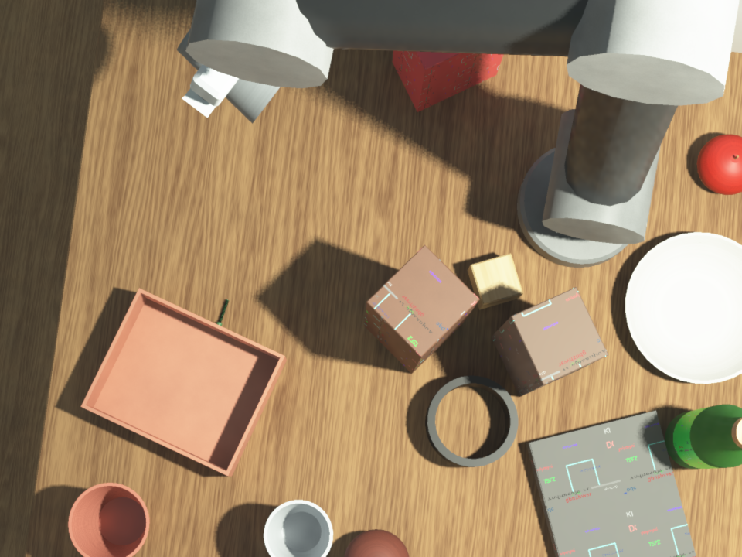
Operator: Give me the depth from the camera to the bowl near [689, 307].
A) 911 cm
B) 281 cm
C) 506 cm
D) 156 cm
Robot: D) 156 cm
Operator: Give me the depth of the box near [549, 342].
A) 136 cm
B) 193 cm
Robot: A) 136 cm
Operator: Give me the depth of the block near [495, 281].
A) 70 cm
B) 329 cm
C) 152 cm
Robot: C) 152 cm
